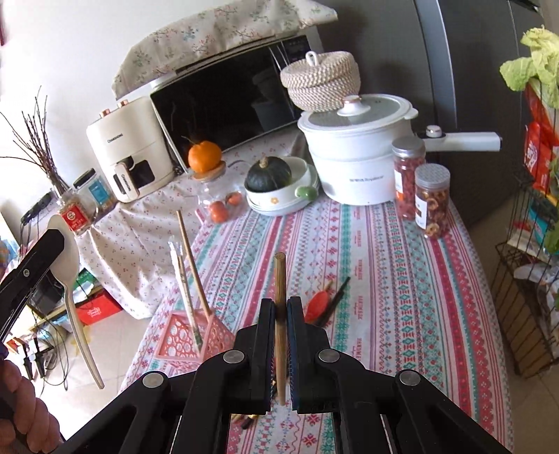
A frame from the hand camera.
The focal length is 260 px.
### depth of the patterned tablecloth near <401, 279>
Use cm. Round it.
Around 37 cm

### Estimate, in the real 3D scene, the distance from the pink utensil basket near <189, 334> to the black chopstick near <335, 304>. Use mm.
Around 222 mm

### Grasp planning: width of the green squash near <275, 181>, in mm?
Around 106 mm

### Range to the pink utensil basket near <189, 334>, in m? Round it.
Around 0.34 m

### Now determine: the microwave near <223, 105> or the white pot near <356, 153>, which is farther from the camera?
The microwave

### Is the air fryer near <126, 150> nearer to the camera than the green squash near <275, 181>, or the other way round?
The green squash

